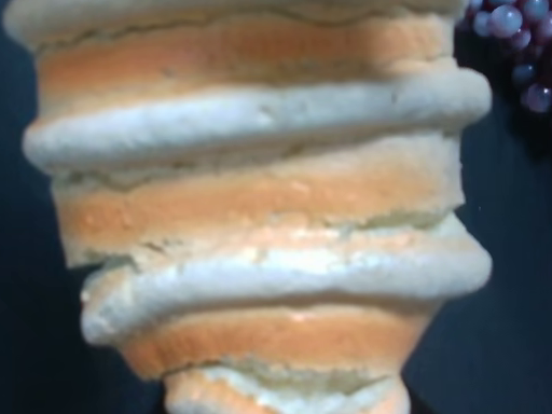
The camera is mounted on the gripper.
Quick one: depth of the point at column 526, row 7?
Estimated at 427 mm.

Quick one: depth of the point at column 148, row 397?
Estimated at 370 mm.

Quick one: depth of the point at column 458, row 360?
Estimated at 425 mm.

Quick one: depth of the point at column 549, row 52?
Estimated at 429 mm.

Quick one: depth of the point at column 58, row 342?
Estimated at 361 mm.

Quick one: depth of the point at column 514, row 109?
Estimated at 458 mm.

